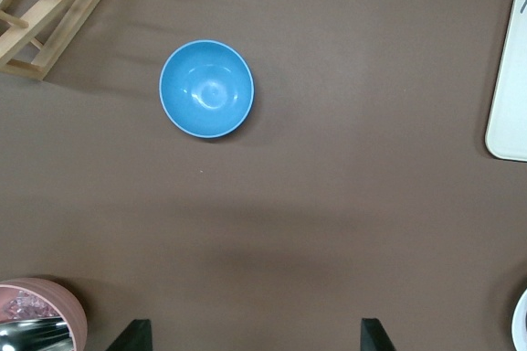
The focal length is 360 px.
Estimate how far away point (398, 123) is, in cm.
55.5
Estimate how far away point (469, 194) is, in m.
0.573
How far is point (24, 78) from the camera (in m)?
0.548
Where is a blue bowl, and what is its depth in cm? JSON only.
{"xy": [206, 87], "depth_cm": 53.4}
